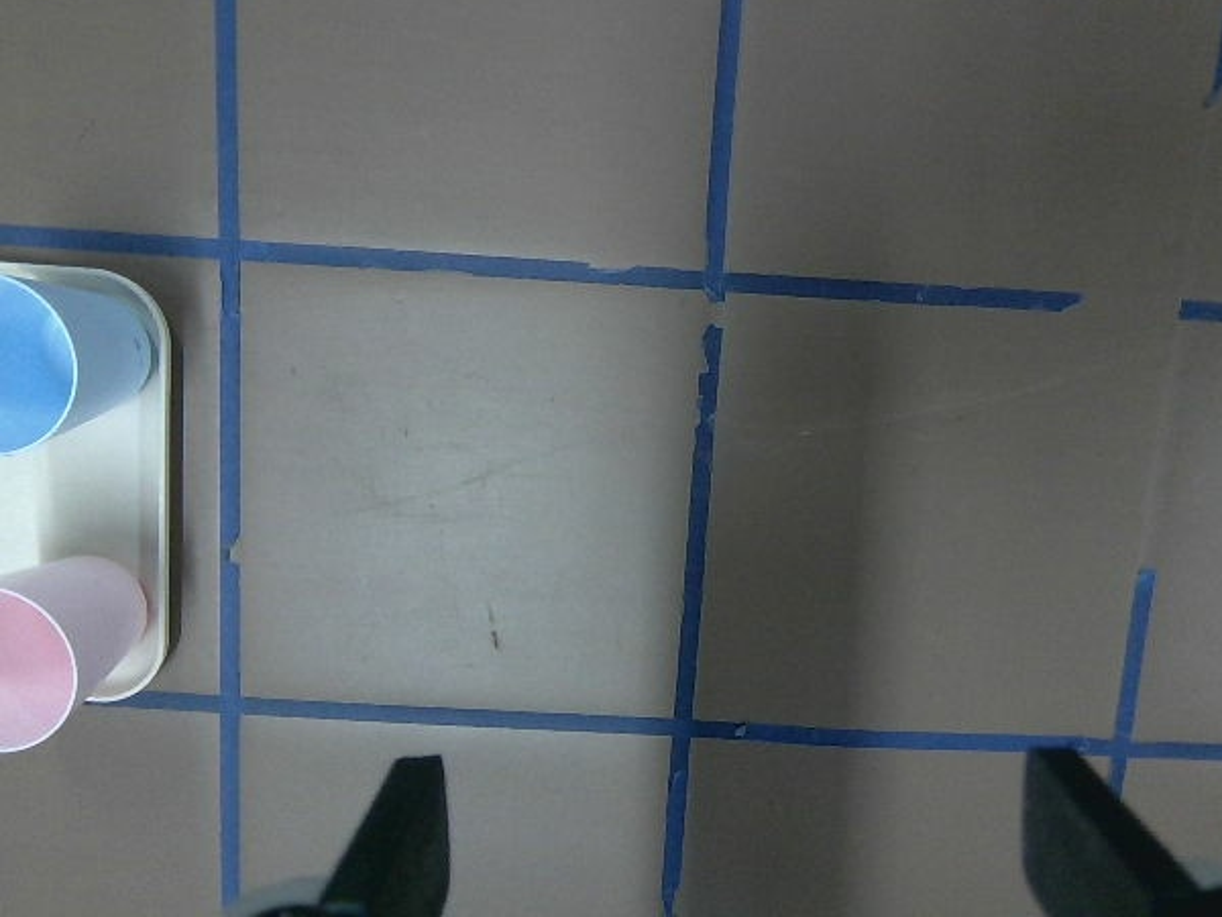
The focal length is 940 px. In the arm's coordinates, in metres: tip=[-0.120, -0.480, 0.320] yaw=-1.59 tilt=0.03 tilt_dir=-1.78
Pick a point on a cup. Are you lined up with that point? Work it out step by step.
Cup: pixel (70, 612)
Where the gripper would land: (668, 467)
Gap right in the picture ≈ -0.268 m
Gap up in the picture ≈ -0.048 m
Picture right, in the arm's axes = (cos(yaw), sin(yaw)) = (cos(-1.59), sin(-1.59)) = (-0.019, -1.000)
Picture up, in the arm's axes = (-sin(yaw), cos(yaw)) = (1.000, -0.019)
Move = gap right × picture right + gap up × picture up = -0.268 × (-0.019, -1.000) + (-0.048) × (1.000, -0.019) = (-0.043, 0.269) m
New position = tip + move = (-0.120, -0.480) + (-0.043, 0.269) = (-0.163, -0.211) m
Distance to move = √((-0.043)² + 0.269²) = 0.272 m
Lined up (within 0.02 m)? 0.272 ≥ 0.02, so no
